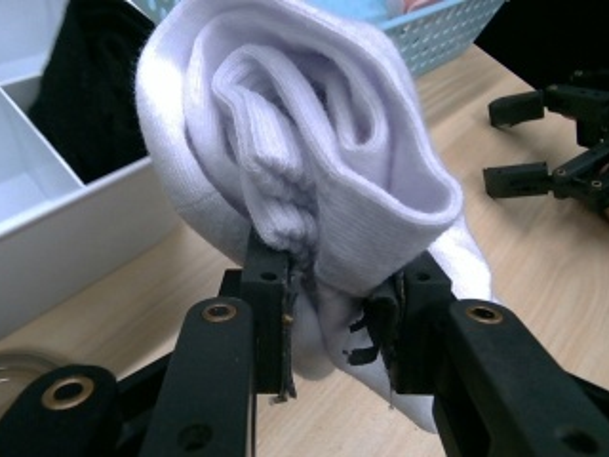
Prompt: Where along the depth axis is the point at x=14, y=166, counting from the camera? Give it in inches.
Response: It's about 7.7 in away.

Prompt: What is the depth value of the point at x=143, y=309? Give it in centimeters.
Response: The point at x=143, y=309 sits about 18.9 cm away.

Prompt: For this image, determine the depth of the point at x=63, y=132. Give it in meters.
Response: Close to 0.159 m.

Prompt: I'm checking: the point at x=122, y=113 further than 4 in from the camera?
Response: Yes

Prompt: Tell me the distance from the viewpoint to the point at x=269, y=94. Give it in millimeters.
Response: 88 mm from the camera.

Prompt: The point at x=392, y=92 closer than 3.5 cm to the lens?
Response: No

